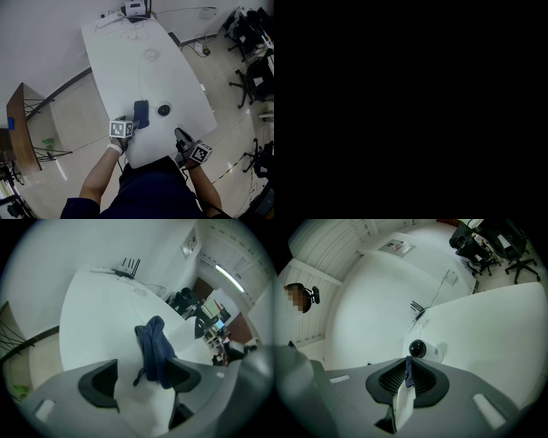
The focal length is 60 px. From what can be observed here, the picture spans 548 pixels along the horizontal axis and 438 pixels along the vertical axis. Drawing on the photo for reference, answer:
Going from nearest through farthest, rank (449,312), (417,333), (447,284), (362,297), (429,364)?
(429,364) < (449,312) < (417,333) < (447,284) < (362,297)

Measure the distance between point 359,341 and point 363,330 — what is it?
0.264 metres

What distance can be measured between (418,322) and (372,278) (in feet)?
3.964

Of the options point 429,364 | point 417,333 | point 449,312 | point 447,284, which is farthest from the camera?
point 447,284

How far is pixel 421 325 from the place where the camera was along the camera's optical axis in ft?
2.087

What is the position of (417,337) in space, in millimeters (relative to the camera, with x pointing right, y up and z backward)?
(66, -95, -561)

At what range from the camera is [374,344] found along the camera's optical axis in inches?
45.51

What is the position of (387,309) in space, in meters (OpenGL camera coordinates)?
(-0.393, 0.305, -1.081)

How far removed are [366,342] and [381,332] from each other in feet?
1.332

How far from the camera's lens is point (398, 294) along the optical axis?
1055 mm

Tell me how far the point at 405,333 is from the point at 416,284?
90.3cm

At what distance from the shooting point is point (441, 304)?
46.7 cm

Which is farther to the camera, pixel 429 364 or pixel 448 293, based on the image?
pixel 448 293

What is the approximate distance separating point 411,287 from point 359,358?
186.1cm

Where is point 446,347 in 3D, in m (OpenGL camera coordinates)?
(0.133, -0.076, -0.208)

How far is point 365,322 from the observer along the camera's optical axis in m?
1.088

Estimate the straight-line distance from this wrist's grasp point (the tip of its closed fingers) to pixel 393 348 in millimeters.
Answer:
1177

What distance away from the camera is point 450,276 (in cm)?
84.8

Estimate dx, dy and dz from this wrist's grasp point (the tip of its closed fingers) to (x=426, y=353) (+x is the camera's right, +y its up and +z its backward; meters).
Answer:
(0.059, -0.032, -0.081)

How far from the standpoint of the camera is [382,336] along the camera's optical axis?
3.745ft

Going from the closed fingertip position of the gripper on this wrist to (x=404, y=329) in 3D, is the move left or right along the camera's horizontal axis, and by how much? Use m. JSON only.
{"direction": "left", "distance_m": 0.096}

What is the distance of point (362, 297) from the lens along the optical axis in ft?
3.342

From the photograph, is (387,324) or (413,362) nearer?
(413,362)

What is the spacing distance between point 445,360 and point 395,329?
102.7 centimetres

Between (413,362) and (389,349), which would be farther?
(389,349)

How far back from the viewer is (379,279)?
3.266ft

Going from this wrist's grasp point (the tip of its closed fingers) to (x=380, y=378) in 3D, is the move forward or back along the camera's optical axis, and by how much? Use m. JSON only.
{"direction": "back", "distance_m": 0.059}
